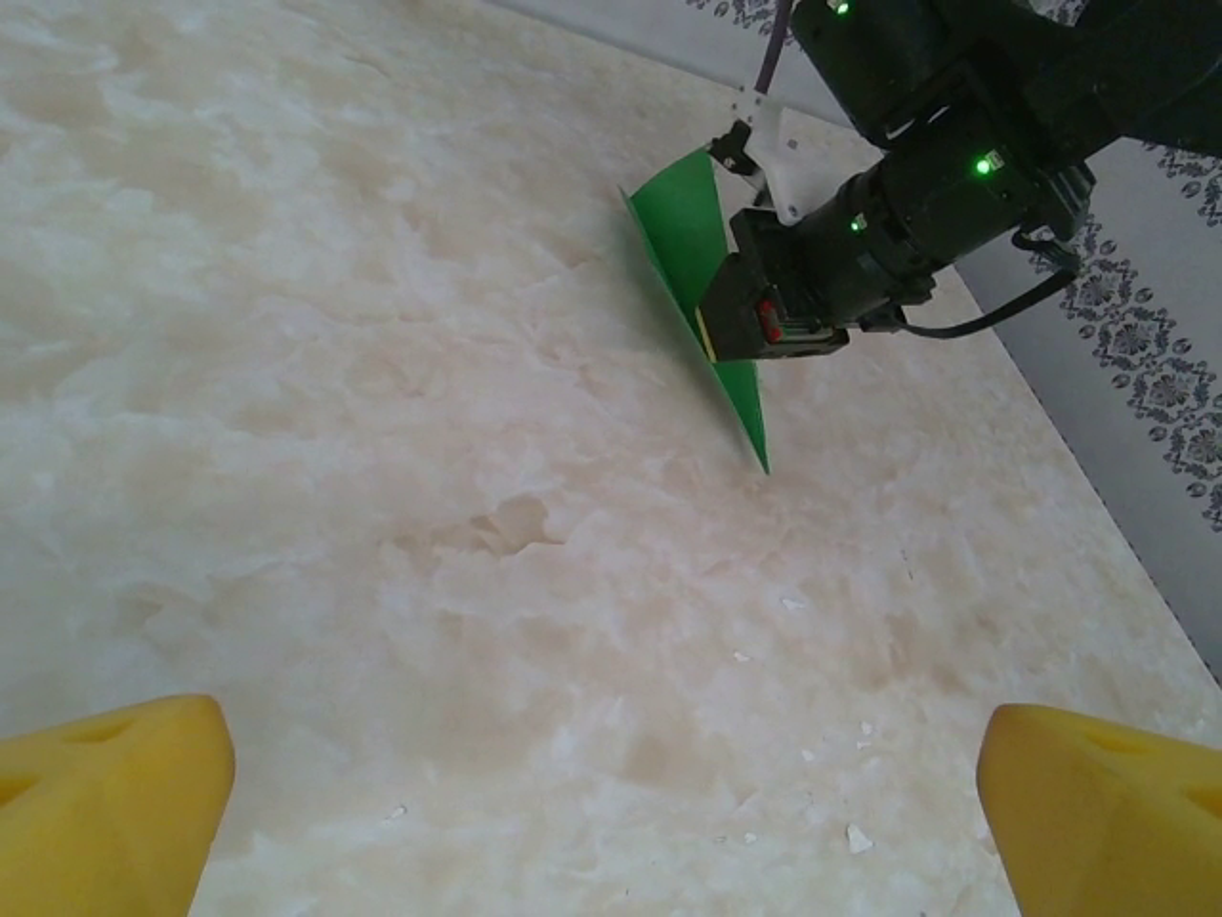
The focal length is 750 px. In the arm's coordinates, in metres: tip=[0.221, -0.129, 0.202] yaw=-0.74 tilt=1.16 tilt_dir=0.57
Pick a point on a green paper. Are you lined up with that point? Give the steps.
Green paper: pixel (676, 209)
Going straight down, the gripper lands at: (285, 893)
Error right in the picture ≈ 0.129 m
Error up in the picture ≈ 0.369 m
Picture right, in the arm's axes = (cos(yaw), sin(yaw)) = (cos(-0.74), sin(-0.74)) = (0.738, -0.674)
Picture up, in the arm's axes = (-sin(yaw), cos(yaw)) = (0.674, 0.738)
Move = error right × picture right + error up × picture up = 0.129 × (0.738, -0.674) + 0.369 × (0.674, 0.738) = (0.344, 0.185) m
New position = tip + move = (0.221, -0.129) + (0.344, 0.185) = (0.565, 0.056) m
Length of the move = √(0.344² + 0.185²) = 0.391 m
Lined up (within 0.02 m)? 0.391 ≥ 0.02, so no
